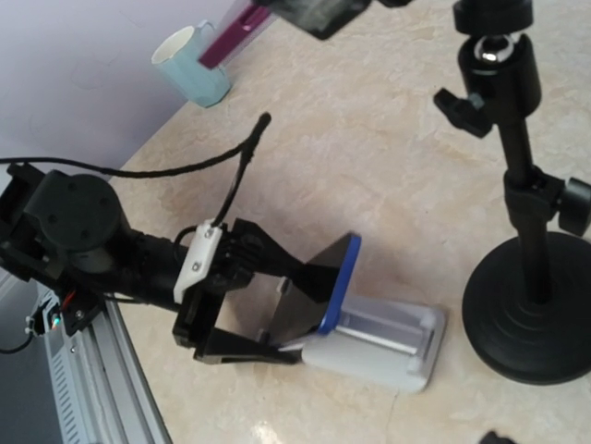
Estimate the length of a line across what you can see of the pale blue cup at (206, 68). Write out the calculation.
Real size ≈ 12.3 cm
Edges: (172, 34), (228, 90)
Size in the image = √((228 − 172)² + (90 − 34)²) = 79 px
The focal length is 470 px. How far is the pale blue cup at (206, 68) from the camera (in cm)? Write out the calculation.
Depth = focal length × real size / size in the image = 470 × 12.3 / 79 = 73.2 cm
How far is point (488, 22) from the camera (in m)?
0.135
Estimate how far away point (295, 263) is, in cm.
39.8
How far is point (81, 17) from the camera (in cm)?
67.7
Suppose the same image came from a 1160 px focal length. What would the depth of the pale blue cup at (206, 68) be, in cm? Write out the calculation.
Depth = focal length × real size / size in the image = 1160 × 12.3 / 79 = 180.6 cm
